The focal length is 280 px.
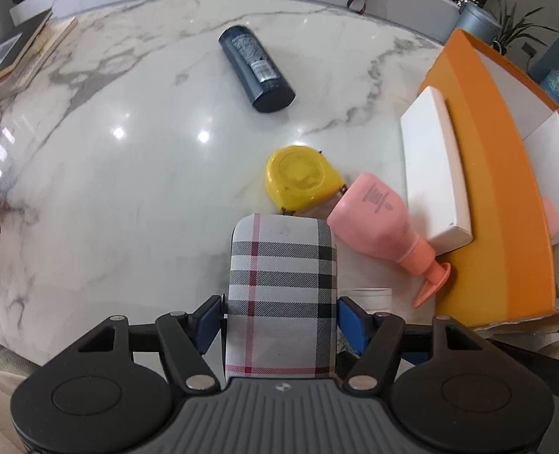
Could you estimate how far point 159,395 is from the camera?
4.9cm

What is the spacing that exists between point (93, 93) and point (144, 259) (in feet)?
0.718

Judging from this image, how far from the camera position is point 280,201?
19.4cm

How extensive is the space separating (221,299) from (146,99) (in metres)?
0.221

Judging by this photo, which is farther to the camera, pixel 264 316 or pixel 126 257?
pixel 126 257

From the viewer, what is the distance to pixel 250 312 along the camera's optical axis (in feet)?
0.420

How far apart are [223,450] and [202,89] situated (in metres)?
0.284

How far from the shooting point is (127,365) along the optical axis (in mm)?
57

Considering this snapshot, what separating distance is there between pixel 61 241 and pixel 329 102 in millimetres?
281

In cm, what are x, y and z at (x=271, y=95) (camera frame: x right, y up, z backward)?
(-0.7, 11.5, -22.3)

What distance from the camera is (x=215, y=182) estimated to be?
0.691 feet

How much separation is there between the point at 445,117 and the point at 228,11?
0.345 metres

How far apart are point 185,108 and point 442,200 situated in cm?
23.4

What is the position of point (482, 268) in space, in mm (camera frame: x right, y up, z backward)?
(137, -27, -148)

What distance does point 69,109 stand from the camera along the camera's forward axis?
225 millimetres

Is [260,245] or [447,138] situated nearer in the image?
[260,245]

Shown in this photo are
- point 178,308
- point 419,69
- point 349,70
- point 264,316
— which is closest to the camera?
point 264,316

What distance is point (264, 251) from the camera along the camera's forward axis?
5.39 inches

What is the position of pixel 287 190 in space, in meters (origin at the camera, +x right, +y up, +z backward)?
(0.006, 0.026, -0.192)

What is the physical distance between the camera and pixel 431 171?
0.194 meters

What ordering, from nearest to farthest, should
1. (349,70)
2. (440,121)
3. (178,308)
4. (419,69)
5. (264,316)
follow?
(264,316) < (178,308) < (440,121) < (349,70) < (419,69)

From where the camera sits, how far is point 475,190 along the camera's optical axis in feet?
0.554
